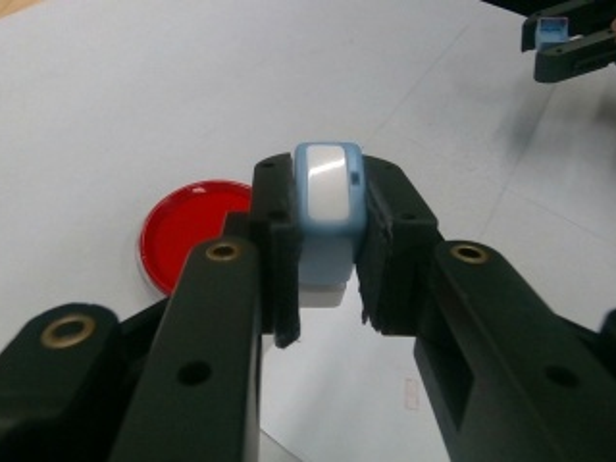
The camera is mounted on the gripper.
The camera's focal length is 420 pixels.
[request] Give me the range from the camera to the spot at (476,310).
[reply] 65mm.
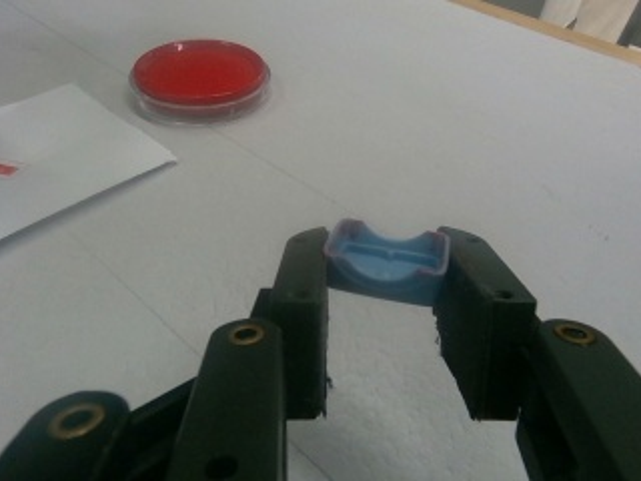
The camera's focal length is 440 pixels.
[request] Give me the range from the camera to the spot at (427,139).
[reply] 246mm.
